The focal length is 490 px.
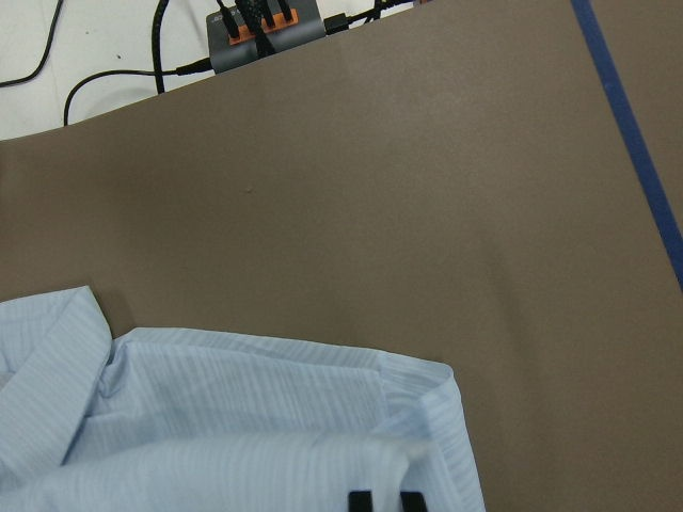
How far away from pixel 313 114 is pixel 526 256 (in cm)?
14.9

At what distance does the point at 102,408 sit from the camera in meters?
0.284

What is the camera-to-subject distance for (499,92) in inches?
11.23

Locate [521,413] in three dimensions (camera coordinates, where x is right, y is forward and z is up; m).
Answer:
(0.093, 0.257, -0.083)

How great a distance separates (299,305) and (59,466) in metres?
0.166

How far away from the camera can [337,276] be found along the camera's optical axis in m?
0.281

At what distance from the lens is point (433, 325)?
270 millimetres

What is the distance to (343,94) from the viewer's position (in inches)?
11.72

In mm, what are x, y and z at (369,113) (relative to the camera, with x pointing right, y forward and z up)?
(16, 294, 84)

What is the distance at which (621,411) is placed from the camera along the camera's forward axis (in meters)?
0.251

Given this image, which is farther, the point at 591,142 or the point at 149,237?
the point at 149,237

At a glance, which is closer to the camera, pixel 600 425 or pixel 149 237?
pixel 600 425

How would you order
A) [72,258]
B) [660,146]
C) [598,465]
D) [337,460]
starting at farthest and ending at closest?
[72,258] → [660,146] → [598,465] → [337,460]

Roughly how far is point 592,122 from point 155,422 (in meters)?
0.299

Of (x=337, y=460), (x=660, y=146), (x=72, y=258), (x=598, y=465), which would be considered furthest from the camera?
(x=72, y=258)

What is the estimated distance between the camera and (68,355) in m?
0.287

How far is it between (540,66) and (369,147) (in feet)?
0.356

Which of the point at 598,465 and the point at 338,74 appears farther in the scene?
the point at 338,74

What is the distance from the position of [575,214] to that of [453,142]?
7.8 cm

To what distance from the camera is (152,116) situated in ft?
1.026

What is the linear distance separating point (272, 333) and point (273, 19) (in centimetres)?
25.4

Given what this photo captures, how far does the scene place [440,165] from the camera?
0.283m

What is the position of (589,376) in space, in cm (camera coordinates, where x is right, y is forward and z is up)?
(12.8, 25.6, -6.3)
